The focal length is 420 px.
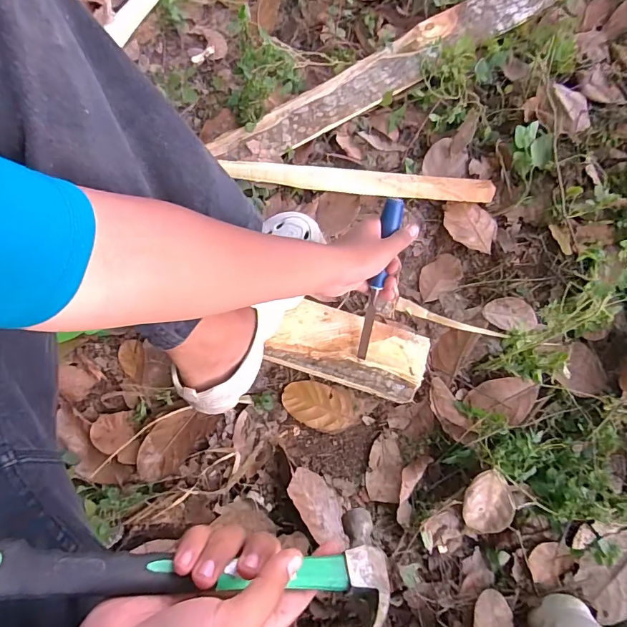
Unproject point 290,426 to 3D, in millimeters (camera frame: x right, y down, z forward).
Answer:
(-32, 163, 598)

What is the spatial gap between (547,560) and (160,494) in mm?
508

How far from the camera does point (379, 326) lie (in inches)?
22.41

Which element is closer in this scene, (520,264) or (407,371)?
(407,371)

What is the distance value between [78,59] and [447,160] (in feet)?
1.960

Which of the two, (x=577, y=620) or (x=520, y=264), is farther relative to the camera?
(x=520, y=264)

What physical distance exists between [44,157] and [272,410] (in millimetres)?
426

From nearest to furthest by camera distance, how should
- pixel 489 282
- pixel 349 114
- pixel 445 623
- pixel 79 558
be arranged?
pixel 79 558 < pixel 445 623 < pixel 489 282 < pixel 349 114

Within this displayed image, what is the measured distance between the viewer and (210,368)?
477 mm

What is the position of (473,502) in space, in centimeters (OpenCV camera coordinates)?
(20.0, 23.7, 52.2)

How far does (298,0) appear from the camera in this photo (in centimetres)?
81.9

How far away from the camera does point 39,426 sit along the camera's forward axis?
1.159 ft

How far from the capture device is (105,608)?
243 mm

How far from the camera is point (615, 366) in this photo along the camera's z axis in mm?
590

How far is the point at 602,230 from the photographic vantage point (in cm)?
63.2

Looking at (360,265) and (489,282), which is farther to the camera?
(489,282)

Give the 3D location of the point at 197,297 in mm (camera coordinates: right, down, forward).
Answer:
(-91, -13, 327)

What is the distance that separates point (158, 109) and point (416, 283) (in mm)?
454

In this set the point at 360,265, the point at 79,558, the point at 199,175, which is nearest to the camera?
the point at 79,558

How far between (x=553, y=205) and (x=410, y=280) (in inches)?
9.53

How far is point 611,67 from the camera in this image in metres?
0.735

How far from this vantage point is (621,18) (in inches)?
31.37

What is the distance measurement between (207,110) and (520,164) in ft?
1.805
